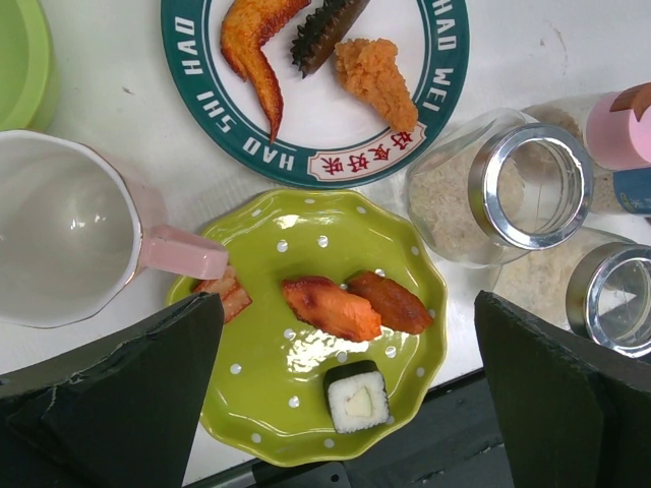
If someone looks at a mirrored copy of this photo, which side, left or right, should they search for the mug?
=> right
A gripper heading camera-left to come level with the mug halts here. Which error is this, stopped short or overshot?
=> stopped short
